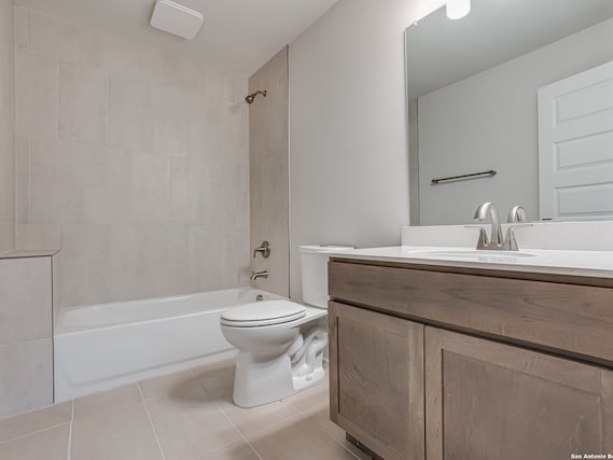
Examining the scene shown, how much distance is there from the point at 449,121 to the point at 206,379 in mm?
1926

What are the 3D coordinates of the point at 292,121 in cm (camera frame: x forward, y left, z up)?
(244, 10, 82)

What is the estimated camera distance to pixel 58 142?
87.1 inches

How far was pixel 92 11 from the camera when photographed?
83.4 inches

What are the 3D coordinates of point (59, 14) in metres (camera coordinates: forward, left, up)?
(2.16, 1.61, 1.41)

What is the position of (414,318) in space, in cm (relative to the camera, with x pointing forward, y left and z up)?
(94, -32, -26)

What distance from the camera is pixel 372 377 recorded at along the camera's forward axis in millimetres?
1070

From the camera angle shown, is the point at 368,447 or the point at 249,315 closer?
the point at 368,447

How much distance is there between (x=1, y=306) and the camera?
1.56 metres

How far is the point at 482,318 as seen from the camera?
77 centimetres

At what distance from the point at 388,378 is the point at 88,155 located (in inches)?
95.5

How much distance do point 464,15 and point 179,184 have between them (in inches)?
87.3

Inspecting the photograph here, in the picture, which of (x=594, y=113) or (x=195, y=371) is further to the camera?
(x=195, y=371)

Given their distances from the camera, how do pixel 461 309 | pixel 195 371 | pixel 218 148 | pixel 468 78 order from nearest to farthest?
pixel 461 309 → pixel 468 78 → pixel 195 371 → pixel 218 148

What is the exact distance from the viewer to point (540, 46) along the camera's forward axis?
46.6 inches

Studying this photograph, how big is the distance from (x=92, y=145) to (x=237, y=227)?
1221 millimetres

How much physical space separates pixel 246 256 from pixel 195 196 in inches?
27.3

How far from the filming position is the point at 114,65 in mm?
2389

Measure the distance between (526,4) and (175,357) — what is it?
99.0 inches

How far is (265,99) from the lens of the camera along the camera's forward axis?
9.04 feet

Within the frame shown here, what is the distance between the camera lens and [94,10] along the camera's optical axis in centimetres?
211

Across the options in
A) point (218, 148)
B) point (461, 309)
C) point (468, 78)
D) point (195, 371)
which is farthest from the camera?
point (218, 148)

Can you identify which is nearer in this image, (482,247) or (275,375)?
(482,247)
